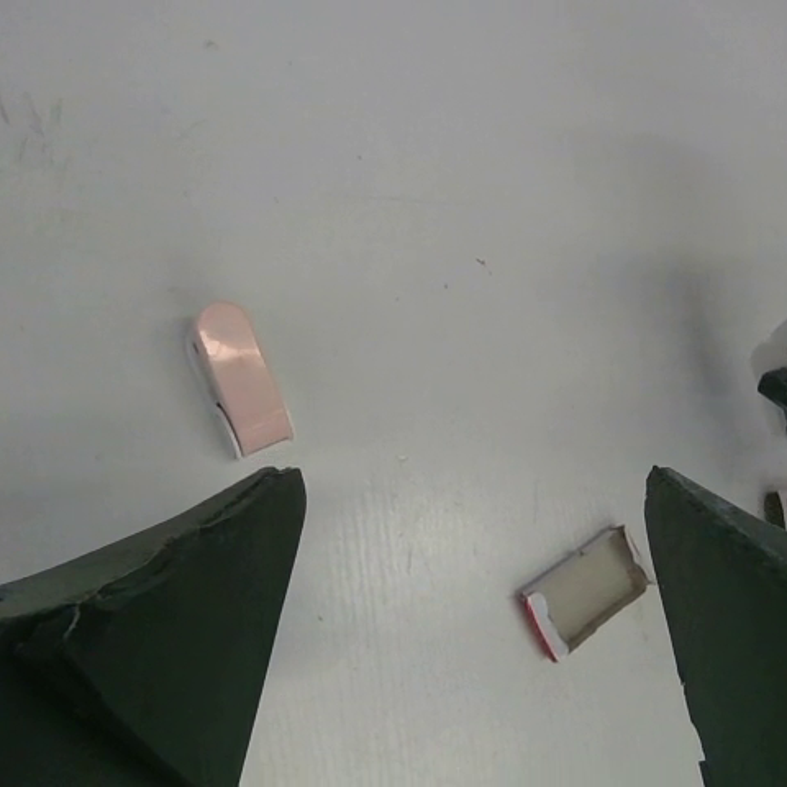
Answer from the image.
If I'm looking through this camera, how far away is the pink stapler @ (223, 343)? 26.2 cm.
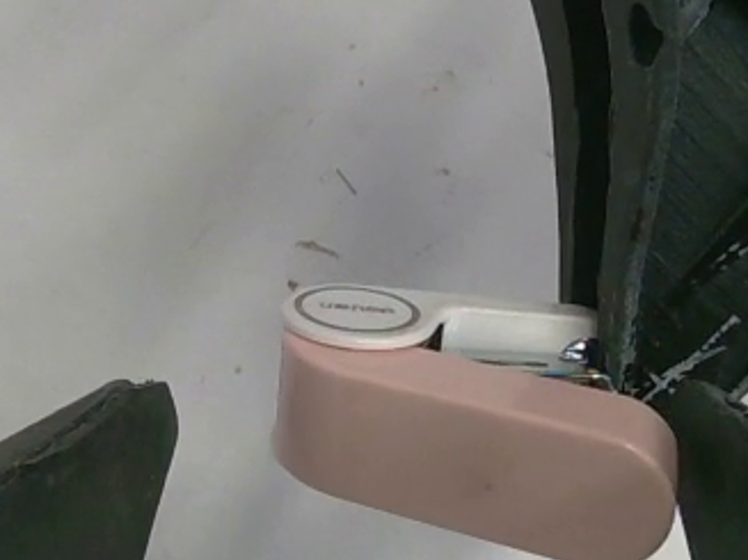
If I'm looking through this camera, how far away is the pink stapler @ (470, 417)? 12.8 cm.
